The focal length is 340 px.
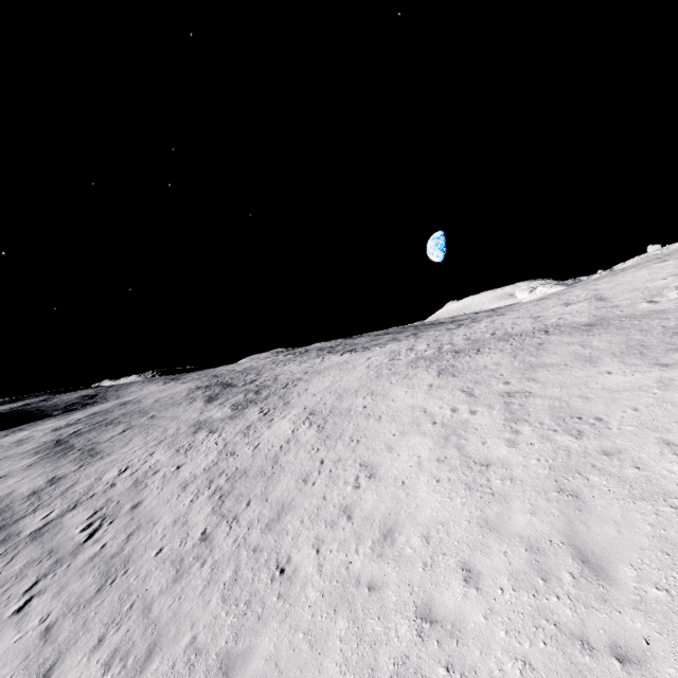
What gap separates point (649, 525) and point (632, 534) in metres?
0.33

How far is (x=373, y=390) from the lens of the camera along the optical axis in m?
20.1

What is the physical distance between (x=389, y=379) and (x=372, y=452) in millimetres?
9099

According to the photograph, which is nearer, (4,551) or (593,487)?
(593,487)

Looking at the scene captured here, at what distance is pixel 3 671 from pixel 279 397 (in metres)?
19.7

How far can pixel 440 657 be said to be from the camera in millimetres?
5328

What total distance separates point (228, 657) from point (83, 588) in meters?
7.27

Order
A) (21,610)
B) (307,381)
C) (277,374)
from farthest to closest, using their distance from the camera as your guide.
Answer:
1. (277,374)
2. (307,381)
3. (21,610)

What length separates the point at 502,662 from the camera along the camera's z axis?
4.92 metres

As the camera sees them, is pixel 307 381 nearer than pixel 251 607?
No

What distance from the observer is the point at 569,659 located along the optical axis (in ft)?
15.2

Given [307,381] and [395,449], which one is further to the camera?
[307,381]

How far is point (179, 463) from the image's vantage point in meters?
19.0

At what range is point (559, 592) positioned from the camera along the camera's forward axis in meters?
5.43

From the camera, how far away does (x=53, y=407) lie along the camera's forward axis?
251 ft

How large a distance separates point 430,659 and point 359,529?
3.57m

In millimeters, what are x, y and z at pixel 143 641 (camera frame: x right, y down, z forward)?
(-4631, 7165, 8031)

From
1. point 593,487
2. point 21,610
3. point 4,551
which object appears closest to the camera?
point 593,487

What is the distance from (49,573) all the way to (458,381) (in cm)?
1763

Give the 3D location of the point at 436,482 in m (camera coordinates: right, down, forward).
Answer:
(2.69, 3.94, 9.31)

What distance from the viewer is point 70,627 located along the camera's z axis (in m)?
9.32

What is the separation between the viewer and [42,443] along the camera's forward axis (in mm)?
34625

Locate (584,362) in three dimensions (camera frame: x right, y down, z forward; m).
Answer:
(8.76, 0.85, 12.11)
